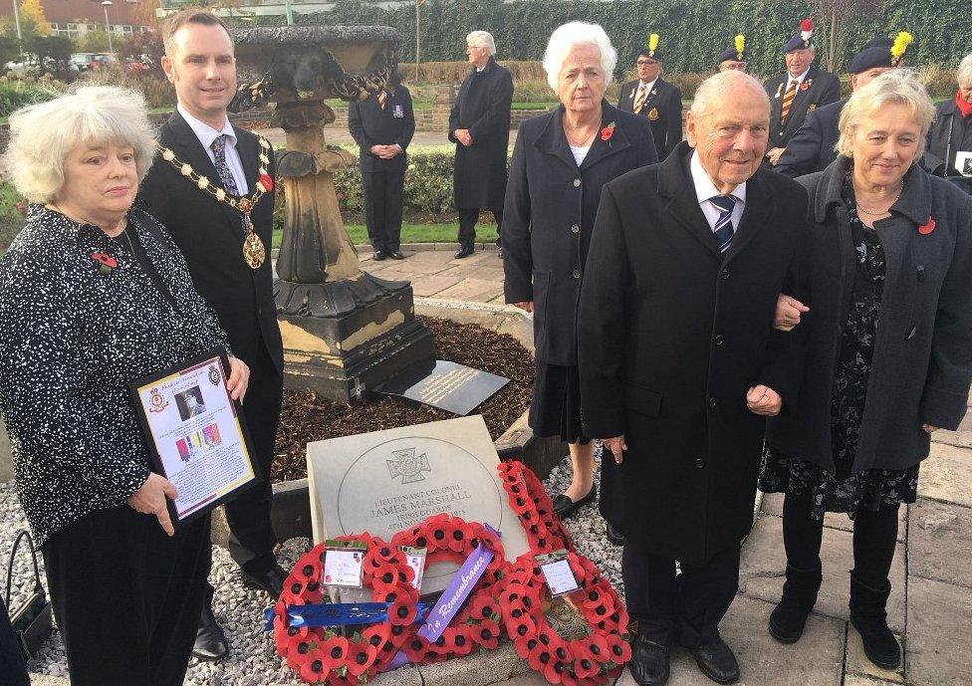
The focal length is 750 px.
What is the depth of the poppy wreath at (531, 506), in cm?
293.2
